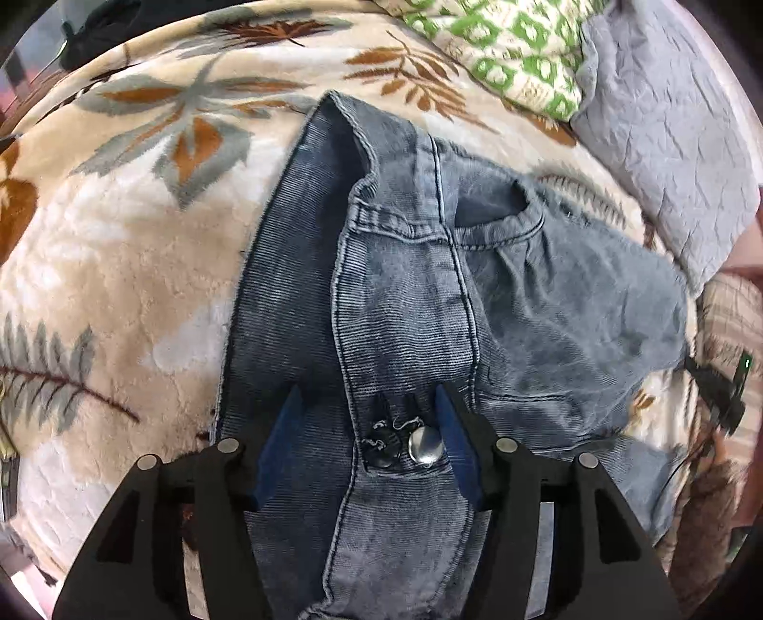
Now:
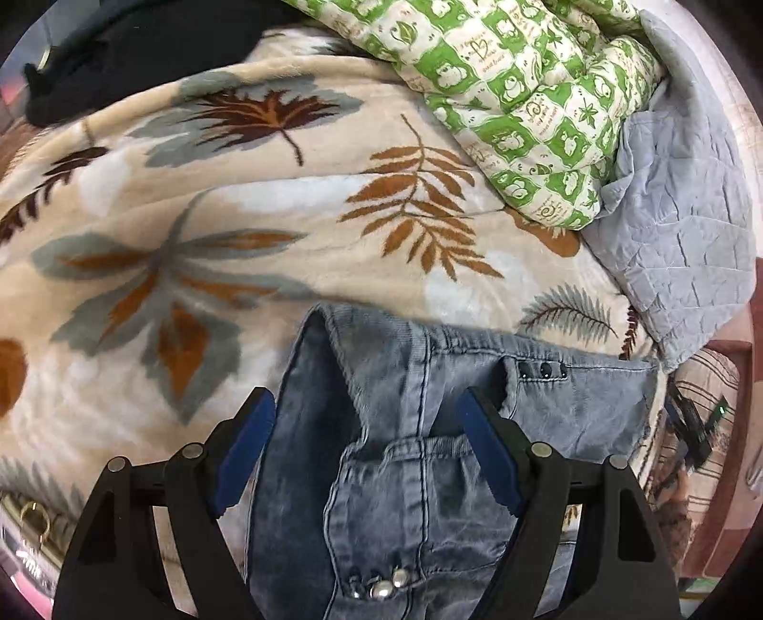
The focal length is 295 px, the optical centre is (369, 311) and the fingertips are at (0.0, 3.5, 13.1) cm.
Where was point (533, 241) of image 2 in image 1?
[526, 123]
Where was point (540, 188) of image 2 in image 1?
[517, 72]
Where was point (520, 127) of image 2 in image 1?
[484, 20]
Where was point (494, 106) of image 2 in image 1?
[460, 12]
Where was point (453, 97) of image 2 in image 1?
[425, 10]
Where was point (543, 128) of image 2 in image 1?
[503, 19]
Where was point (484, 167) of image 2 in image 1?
[463, 61]
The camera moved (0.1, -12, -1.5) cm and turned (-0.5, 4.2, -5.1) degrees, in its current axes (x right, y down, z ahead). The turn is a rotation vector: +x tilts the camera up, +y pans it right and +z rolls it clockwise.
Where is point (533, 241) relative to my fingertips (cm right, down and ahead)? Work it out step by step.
Match in image 1: (526, 123)
Lens distortion: too large to triangulate
Depth ~ 26.1 cm
Right of the camera ~ 16.8 cm
Down from the camera ~ -7.1 cm
From the fingertips = (right, down, depth) - fingertips = (16.8, -7.1, 26.1) - (0.0, 3.5, 13.1) = (16.8, -10.6, 13.0) cm
Between the fingers? no
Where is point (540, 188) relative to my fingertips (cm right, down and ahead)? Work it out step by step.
Match in image 1: (517, 72)
Lens distortion: too large to triangulate
Depth ~ 22.1 cm
Right of the camera ~ 15.8 cm
Down from the camera ~ -11.3 cm
From the fingertips = (right, down, depth) - fingertips = (15.8, -11.3, 22.1) - (0.0, 3.5, 13.1) = (15.8, -14.8, 9.0) cm
Between the fingers? no
